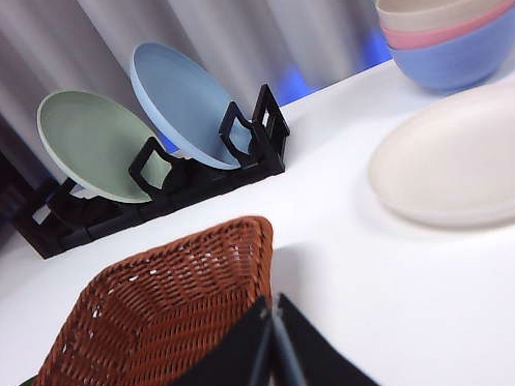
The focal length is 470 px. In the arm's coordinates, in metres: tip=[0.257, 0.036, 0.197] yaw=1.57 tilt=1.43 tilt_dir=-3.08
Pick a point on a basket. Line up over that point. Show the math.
Basket: pixel (166, 313)
Spot straight below the gripper: below the picture
Error right in the picture ≈ -0.176 m
Error up in the picture ≈ 0.238 m
Picture right, in the arm's axes = (cos(yaw), sin(yaw)) = (cos(1.57), sin(1.57)) = (0.001, 1.000)
Picture up, in the arm's axes = (-sin(yaw), cos(yaw)) = (-1.000, 0.001)
Move = error right × picture right + error up × picture up = -0.176 × (0.001, 1.000) + 0.238 × (-1.000, 0.001) = (-0.238, -0.176) m
Goal = tip + move = (0.257, 0.036) + (-0.238, -0.176) = (0.019, -0.140) m
Distance to move = √((-0.238)² + (-0.176)²) = 0.296 m
Lined up to begin with (within 0.02 m)? 0.296 ≥ 0.02, so no
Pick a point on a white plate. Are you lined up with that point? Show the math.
White plate: pixel (492, 151)
Spot straight below the gripper: below the picture
Error right in the picture ≈ 0.158 m
Error up in the picture ≈ 0.303 m
Picture right, in the arm's axes = (cos(yaw), sin(yaw)) = (cos(1.57), sin(1.57)) = (0.001, 1.000)
Picture up, in the arm's axes = (-sin(yaw), cos(yaw)) = (-1.000, 0.001)
Move = error right × picture right + error up × picture up = 0.158 × (0.001, 1.000) + 0.303 × (-1.000, 0.001) = (-0.303, 0.158) m
Goal = tip + move = (0.257, 0.036) + (-0.303, 0.158) = (-0.046, 0.194) m
Distance to move = √((-0.303)² + 0.158²) = 0.342 m
Lined up (within 0.02 m)? 0.342 ≥ 0.02, so no
